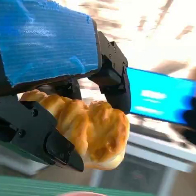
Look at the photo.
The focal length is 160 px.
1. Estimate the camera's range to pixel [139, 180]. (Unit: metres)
It's about 1.122 m away.
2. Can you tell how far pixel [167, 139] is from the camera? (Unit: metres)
Roughly 1.119 m.
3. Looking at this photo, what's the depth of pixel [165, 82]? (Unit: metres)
Maybe 1.177 m.
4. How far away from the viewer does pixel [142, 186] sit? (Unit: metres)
The depth is 1.121 m.
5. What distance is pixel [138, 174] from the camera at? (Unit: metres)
That's 1.119 m.
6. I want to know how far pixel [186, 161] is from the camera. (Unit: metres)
Somewhere near 1.010 m.
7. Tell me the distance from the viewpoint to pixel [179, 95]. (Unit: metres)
Roughly 1.161 m from the viewpoint.
